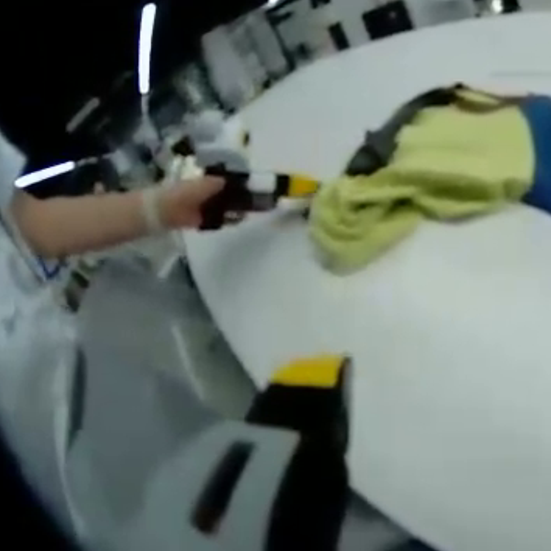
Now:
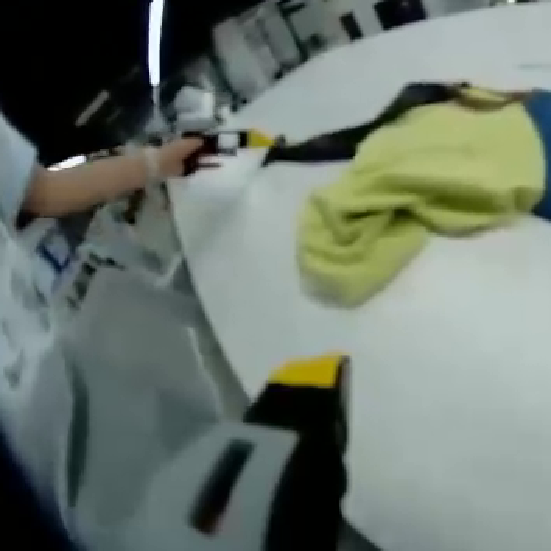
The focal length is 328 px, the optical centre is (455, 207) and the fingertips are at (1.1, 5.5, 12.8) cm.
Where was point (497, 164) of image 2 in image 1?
[491, 159]
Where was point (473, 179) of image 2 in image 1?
[470, 173]
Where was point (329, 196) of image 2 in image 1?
[341, 190]
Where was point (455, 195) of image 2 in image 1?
[452, 187]
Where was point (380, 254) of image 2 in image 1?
[380, 237]
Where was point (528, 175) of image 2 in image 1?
[518, 168]
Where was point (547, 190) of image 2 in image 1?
[535, 181]
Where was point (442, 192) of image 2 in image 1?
[441, 184]
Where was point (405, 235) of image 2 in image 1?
[401, 221]
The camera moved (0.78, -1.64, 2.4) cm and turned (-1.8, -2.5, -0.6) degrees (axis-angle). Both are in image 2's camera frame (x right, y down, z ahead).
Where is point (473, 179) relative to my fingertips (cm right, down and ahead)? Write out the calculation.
In image 1: (470, 173)
Lens distortion: small
With the camera's turn undone = (470, 173) rotated by (1.8, 2.5, 0.6) degrees = (485, 163)
Parallax in y = 163 − 179 = -16 px
Pixels from centre = 163 − 207 = -44 px
Depth = (focal length × move down − pixels from centre × move ahead) ÷ parallax = (328 × (-1.64) − (-44) × 2.4) ÷ (-16) = (-537.92 − (-105.6)) ÷ (-16) = -432.32 ÷ (-16) = 27.0 cm
Right of the camera = (x − centre x) × depth ÷ focal length = (473 − 455) × 27.0 ÷ 328 = 1.5 cm
Down from the camera = (y − centre y) × depth ÷ focal length = (179 − 207) × 27.0 ÷ 328 = -2.3 cm
From the fingertips = (right, down, depth) − fingertips = (1.5, -2.3, 27.0) − (1.1, 5.5, 12.8) = (0.4, -7.8, 14.2) cm
Is that point where the fingertips would close? no
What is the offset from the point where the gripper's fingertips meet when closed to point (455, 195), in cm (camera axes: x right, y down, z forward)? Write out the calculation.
In image 1: (452, 187)
Lens distortion: small
With the camera's turn undone = (452, 187) rotated by (1.8, 2.5, 0.6) degrees = (467, 177)
Parallax in y = 177 − 195 = -18 px
Pixels from centre = 177 − 207 = -30 px
Depth = (focal length × move down − pixels from centre × move ahead) ÷ parallax = (328 × (-1.64) − (-30) × 2.4) ÷ (-18) = (-537.92 − (-72)) ÷ (-18) = -465.92 ÷ (-18) = 25.9 cm
Right of the camera = (x − centre x) × depth ÷ focal length = (455 − 455) × 25.9 ÷ 328 = 0.0 cm
Down from the camera = (y − centre y) × depth ÷ focal length = (195 − 207) × 25.9 ÷ 328 = -0.9 cm
From the fingertips = (right, down, depth) − fingertips = (0.0, -0.9, 25.9) − (1.1, 5.5, 12.8) = (-1.1, -6.4, 13.1) cm
Is that point where the fingertips would close? no
